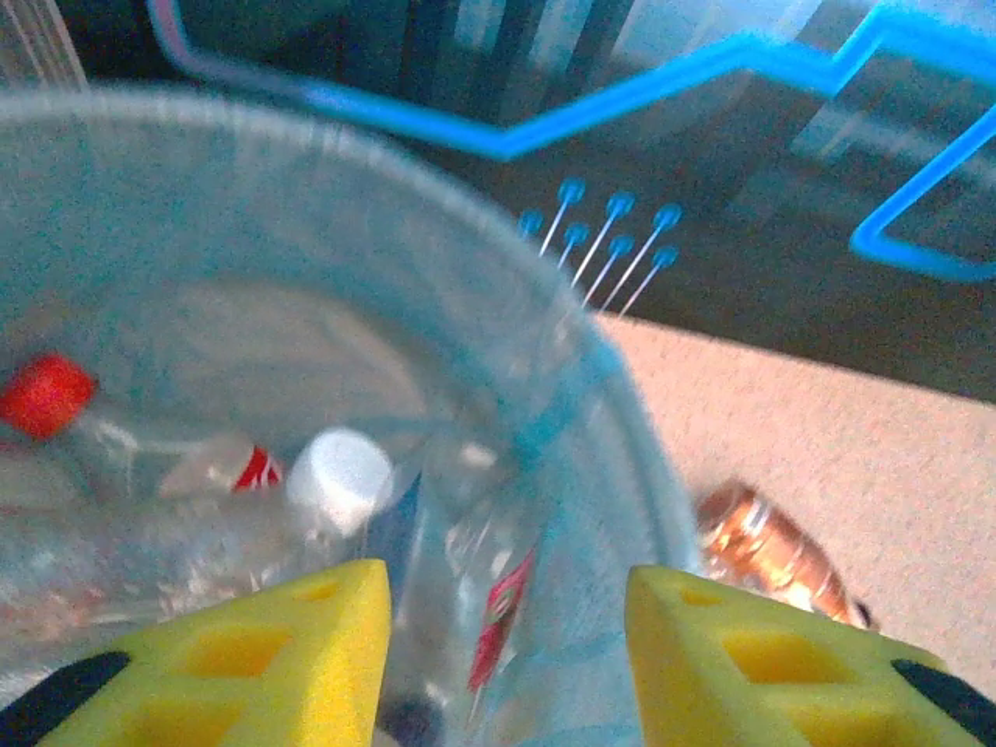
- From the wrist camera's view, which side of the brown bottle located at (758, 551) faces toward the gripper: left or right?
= left
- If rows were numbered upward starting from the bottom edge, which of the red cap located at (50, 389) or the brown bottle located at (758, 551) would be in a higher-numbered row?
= the red cap
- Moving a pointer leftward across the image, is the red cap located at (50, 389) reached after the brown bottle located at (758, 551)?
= yes
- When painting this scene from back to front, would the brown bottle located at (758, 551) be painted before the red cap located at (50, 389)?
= yes
